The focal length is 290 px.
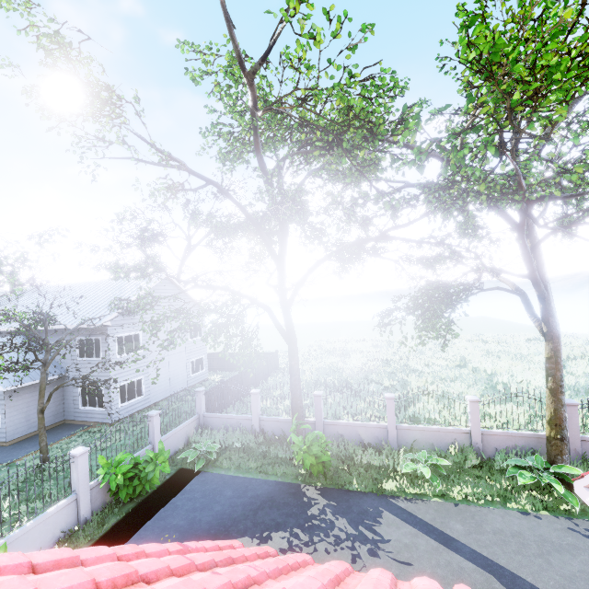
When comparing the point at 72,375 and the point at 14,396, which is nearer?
the point at 14,396

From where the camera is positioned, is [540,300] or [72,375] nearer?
[540,300]

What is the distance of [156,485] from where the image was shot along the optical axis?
11.7 meters

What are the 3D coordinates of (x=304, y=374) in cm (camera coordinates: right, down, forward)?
(85, 701, 2594)

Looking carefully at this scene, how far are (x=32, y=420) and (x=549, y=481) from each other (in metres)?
24.3

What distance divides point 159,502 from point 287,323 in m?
8.32

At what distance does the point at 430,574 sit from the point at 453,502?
3208 mm

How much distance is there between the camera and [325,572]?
10.2 ft

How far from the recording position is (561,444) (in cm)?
1023

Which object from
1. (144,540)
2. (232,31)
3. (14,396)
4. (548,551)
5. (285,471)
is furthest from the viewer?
(14,396)

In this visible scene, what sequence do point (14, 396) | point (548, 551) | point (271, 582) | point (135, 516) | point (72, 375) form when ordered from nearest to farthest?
1. point (271, 582)
2. point (548, 551)
3. point (135, 516)
4. point (14, 396)
5. point (72, 375)

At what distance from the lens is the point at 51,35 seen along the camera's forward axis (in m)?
7.01

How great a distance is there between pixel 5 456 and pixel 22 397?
3146 mm

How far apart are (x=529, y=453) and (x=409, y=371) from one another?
13898 mm

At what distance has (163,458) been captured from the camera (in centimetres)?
1080

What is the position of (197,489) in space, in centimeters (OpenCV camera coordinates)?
(-376, 754, 1141)

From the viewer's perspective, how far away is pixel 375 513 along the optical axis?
9.54 metres

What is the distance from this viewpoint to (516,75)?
25.0ft

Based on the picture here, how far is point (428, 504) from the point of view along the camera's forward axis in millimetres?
9812

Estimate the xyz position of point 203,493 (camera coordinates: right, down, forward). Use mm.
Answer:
(-3420, 7516, 11109)

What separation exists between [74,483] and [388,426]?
11.9m

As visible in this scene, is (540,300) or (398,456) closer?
(540,300)

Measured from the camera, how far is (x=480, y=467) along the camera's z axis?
1173 cm
